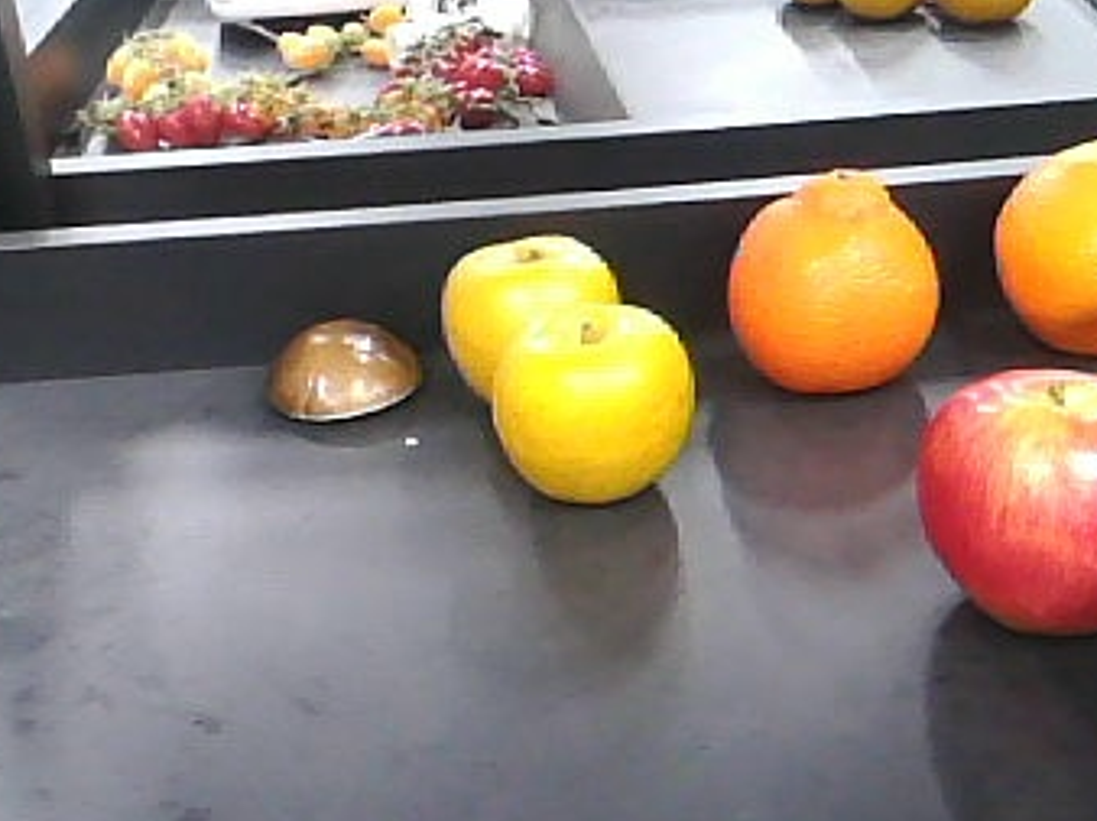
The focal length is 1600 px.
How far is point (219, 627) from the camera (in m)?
0.59
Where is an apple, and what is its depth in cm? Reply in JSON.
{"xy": [1062, 481], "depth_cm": 52.0}
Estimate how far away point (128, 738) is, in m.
0.54
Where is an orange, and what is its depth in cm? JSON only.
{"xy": [832, 277], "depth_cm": 69.2}
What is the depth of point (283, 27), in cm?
129.7
